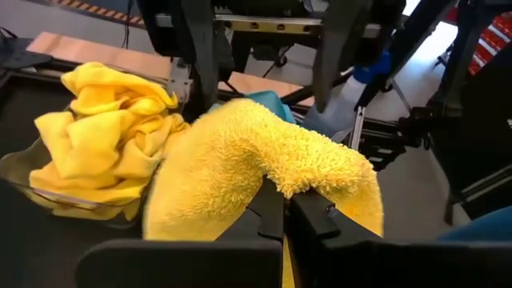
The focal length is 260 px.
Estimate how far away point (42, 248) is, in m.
0.365
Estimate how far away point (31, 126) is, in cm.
46.8
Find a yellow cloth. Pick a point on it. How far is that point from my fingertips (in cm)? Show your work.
Where the fingertips would meet: at (282, 191), depth: about 11.0 cm
Yellow cloth: at (106, 140), depth: about 33.8 cm
Ahead = object depth - fingertip depth = 33.8 - 11.0 = 22.8 cm
Right of the fingertips: about -21.0 cm
Down from the fingertips: about -2.7 cm
Straight-line distance = sqrt(ahead^2 + right^2 + down^2) = sqrt(22.8^2 + (-21.0)^2 + (-2.7)^2) = 31.1 cm
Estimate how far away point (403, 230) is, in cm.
167.2
